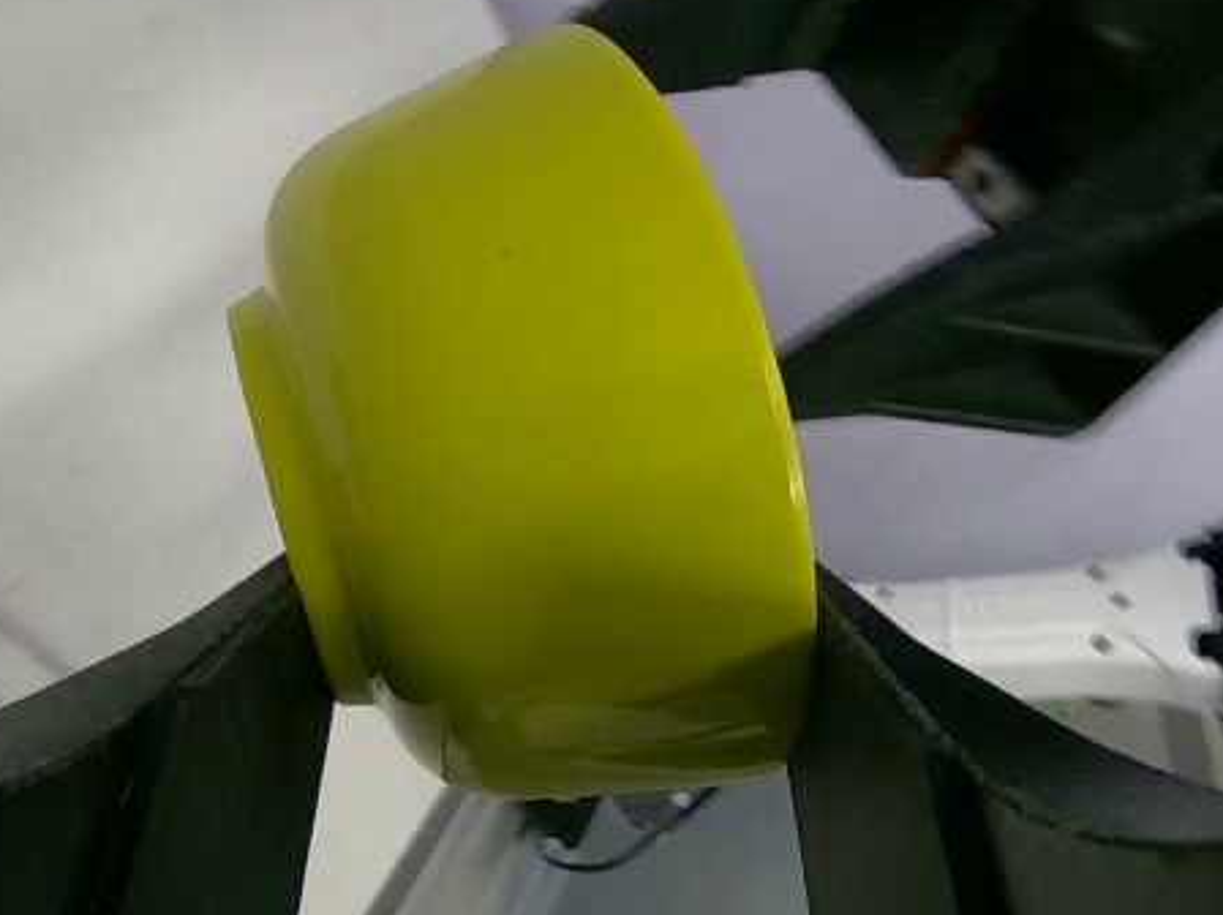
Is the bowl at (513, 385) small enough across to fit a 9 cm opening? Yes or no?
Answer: yes
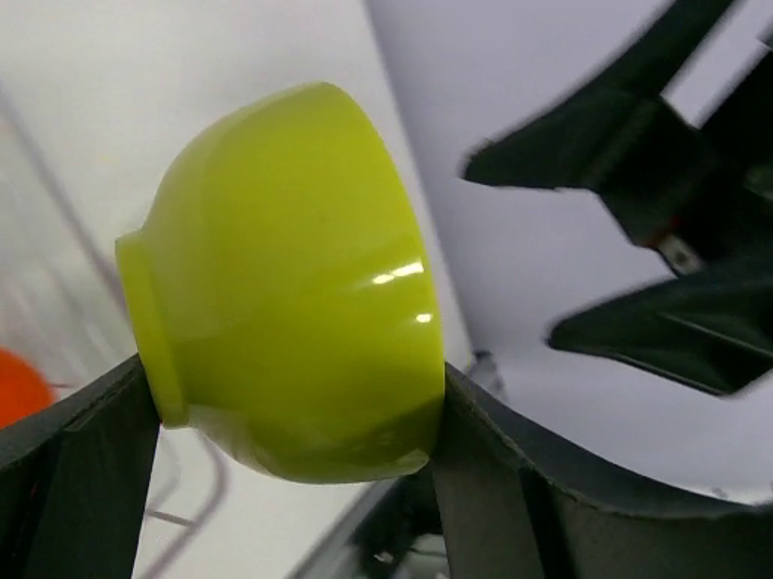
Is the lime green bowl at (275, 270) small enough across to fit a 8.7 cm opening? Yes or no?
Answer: yes
